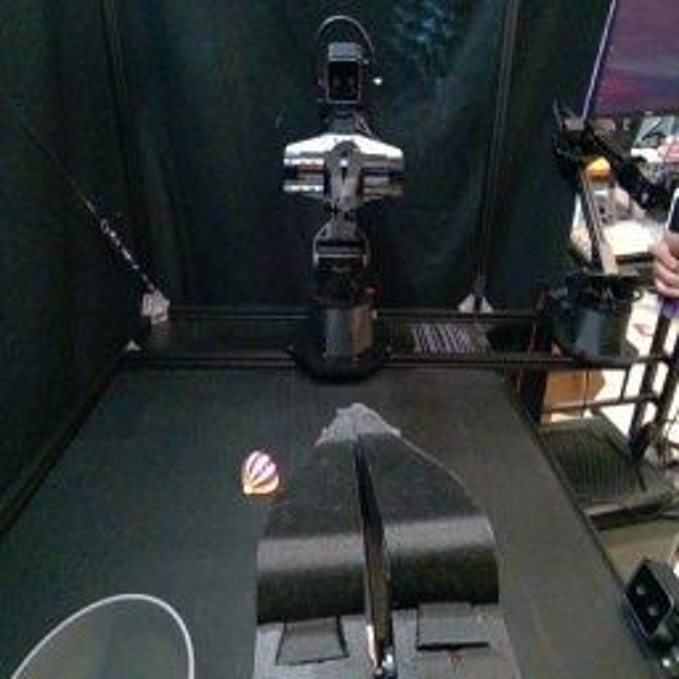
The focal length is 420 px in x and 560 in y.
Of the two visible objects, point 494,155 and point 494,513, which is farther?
point 494,155

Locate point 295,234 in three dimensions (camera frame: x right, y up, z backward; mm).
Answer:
(-108, 195, -1033)

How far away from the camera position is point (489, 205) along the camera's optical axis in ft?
3.29

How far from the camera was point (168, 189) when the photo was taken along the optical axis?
3.272 ft

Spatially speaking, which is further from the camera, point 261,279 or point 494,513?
point 261,279

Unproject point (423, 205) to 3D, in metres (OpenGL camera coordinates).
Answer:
(0.204, 0.245, -1.013)

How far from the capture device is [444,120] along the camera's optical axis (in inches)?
37.52

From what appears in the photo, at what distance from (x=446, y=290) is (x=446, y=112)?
0.33 metres

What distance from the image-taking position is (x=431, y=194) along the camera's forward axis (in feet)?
3.30

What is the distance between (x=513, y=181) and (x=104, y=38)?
953 millimetres

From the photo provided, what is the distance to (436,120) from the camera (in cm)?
95.4

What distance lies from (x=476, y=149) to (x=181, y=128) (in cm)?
69.2

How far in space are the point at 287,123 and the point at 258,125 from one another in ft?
0.22

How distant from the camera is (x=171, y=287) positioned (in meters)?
1.06

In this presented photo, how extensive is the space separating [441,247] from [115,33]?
2.672 feet

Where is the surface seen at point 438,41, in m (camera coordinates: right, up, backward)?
(0.221, 0.496, -0.915)

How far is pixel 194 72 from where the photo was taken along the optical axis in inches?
36.28

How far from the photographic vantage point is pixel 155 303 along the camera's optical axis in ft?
3.39

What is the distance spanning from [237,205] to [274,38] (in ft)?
0.96

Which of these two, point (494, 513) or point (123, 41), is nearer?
point (494, 513)

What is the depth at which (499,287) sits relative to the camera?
3.560ft
